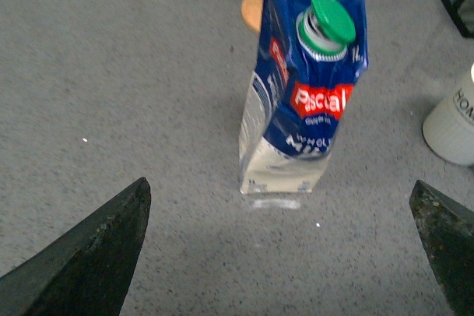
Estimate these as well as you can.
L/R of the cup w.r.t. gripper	Right
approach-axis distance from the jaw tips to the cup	201 mm
